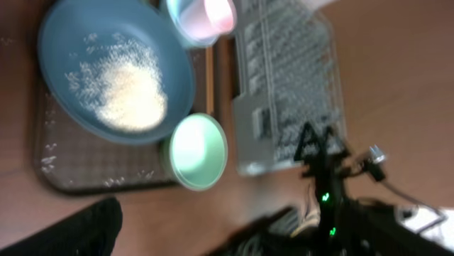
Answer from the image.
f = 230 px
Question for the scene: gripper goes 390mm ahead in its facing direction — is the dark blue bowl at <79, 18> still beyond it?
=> no
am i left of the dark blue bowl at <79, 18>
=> no
